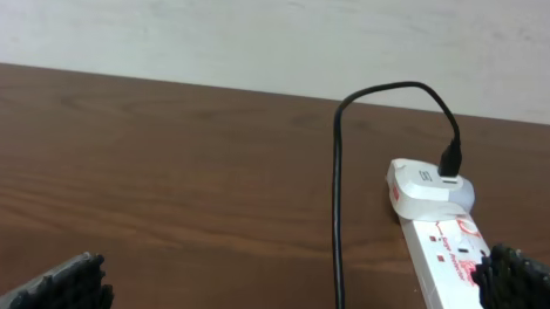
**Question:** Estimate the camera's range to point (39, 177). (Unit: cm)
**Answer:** 39.7 cm

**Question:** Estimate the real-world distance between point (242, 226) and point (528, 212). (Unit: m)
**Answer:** 0.308 m

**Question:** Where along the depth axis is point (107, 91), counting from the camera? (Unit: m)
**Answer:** 0.584 m

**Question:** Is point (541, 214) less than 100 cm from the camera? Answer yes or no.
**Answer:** Yes

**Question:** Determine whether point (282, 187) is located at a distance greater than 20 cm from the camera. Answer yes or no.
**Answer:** Yes

